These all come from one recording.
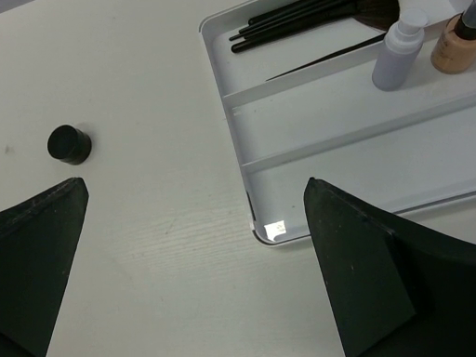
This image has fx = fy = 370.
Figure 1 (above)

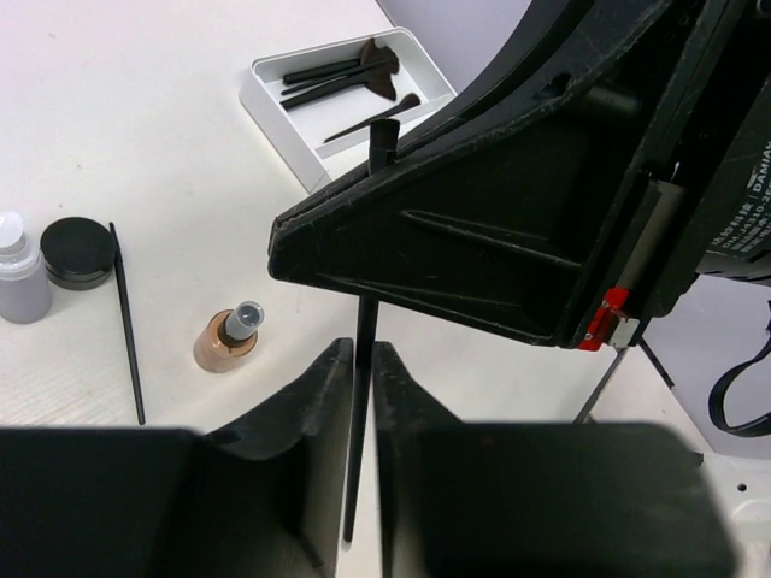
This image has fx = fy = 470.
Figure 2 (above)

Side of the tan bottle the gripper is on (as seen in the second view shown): right
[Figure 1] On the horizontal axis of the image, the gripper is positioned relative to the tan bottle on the left.
